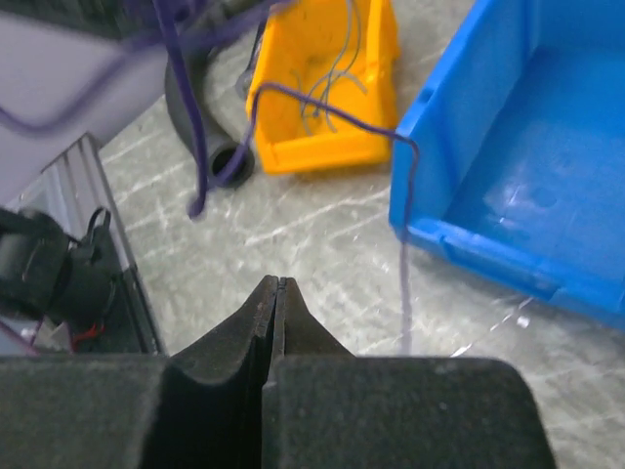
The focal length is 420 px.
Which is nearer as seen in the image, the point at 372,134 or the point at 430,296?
the point at 430,296

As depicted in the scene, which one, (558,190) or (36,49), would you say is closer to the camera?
(558,190)

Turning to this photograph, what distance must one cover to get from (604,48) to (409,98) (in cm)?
15.7

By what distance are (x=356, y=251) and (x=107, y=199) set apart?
34.6cm

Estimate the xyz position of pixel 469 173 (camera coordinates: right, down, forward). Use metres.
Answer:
(0.128, -0.050, 0.352)

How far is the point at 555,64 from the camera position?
14.35 inches

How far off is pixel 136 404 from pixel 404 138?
0.815ft

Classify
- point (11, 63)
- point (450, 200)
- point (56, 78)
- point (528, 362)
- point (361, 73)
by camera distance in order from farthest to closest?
point (56, 78) > point (11, 63) > point (361, 73) > point (450, 200) > point (528, 362)

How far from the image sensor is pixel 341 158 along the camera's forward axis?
0.37 metres

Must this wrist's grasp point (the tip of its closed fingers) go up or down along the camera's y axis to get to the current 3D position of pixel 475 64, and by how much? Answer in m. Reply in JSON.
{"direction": "up", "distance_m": 0.134}

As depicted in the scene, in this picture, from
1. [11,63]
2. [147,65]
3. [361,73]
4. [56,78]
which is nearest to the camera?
[361,73]

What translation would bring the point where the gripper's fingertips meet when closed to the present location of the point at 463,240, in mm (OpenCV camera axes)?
(108, -14, 125)

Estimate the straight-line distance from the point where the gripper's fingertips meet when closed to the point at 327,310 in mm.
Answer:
208

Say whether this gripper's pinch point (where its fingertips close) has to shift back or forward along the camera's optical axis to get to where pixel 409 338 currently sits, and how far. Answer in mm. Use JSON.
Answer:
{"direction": "forward", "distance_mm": 167}

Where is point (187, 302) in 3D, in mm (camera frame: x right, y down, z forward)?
(-123, 67, 411)

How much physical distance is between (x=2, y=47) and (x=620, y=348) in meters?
0.68

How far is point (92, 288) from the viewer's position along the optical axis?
1.350 ft

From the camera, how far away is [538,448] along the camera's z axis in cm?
3.0

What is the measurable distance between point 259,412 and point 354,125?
0.39 meters

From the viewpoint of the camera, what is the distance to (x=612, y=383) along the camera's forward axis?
25.9 centimetres

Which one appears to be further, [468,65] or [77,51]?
[77,51]

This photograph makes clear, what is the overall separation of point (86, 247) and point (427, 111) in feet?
1.34

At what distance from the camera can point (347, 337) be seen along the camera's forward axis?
33.5cm

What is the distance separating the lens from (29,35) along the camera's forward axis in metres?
0.50

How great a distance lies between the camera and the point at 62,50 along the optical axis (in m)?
0.53

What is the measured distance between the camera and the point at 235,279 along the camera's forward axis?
0.40m

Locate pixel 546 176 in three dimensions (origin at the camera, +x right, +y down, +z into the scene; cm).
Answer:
(17.7, -4.4, 32.8)
